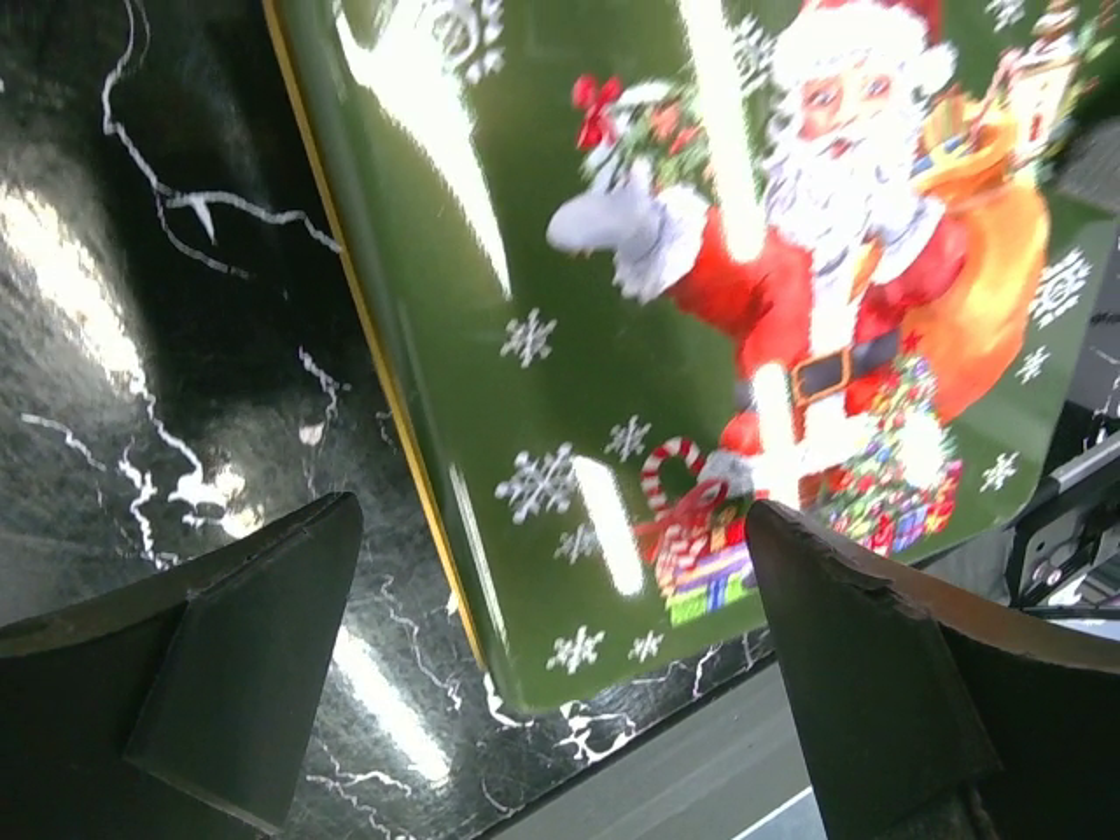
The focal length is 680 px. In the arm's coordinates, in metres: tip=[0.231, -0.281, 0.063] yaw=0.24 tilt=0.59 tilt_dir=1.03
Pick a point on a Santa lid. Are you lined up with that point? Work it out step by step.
Santa lid: at (833, 34)
Spot straight below the gripper: (553, 514)
Gap right in the picture: about 0.039 m
Gap up in the picture: about 0.092 m
Picture right, in the arm's axes = (cos(yaw), sin(yaw)) = (cos(0.24), sin(0.24)) = (0.971, 0.238)
Picture up, in the arm's axes = (-sin(yaw), cos(yaw)) = (-0.238, 0.971)
Move = gap right * picture right + gap up * picture up = 0.039 * (0.971, 0.238) + 0.092 * (-0.238, 0.971) = (0.016, 0.099) m
Target = tip + move = (0.231, -0.281) + (0.016, 0.099) = (0.247, -0.182) m
Distance to move = sqrt(0.016^2 + 0.099^2) = 0.100 m
Lined up (within 0.02 m)? 0.100 >= 0.02, so no
